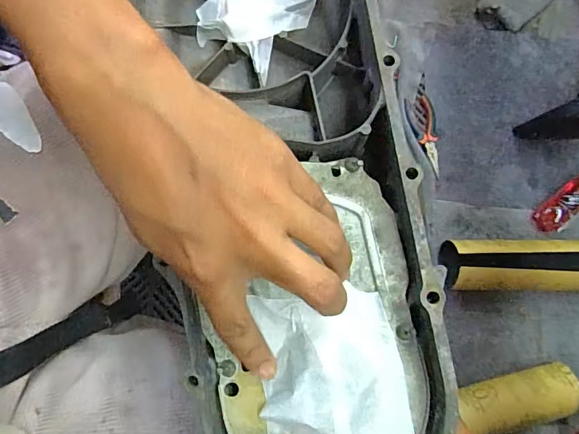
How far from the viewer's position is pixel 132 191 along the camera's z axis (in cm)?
19.4

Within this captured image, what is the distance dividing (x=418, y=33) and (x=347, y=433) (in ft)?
2.607

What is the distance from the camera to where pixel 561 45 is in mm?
874

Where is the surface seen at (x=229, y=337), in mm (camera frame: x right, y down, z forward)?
(-32, 63, 238)

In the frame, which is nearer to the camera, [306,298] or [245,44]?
[306,298]

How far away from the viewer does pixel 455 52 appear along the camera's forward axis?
0.859m

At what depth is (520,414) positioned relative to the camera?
719 millimetres

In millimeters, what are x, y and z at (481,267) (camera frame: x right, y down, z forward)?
(305, 81, 729)

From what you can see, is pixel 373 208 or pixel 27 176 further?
pixel 27 176

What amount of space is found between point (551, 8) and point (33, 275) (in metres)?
0.996

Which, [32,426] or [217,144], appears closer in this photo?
[217,144]

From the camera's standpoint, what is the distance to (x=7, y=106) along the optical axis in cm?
32.2

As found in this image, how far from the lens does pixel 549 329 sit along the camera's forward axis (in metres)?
0.804

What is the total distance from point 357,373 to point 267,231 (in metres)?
0.106

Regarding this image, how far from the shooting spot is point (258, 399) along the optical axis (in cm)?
26.3

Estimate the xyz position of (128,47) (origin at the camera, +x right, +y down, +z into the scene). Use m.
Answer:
(-0.066, -0.070, 0.181)

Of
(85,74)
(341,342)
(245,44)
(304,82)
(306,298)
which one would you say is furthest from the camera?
(245,44)

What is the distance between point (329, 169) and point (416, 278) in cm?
8.2

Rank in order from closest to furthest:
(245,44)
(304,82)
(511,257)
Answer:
(304,82) → (245,44) → (511,257)

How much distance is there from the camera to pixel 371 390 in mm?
257

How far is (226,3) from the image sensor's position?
322mm

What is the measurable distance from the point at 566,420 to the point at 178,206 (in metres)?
0.803

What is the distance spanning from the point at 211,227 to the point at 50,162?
0.211m
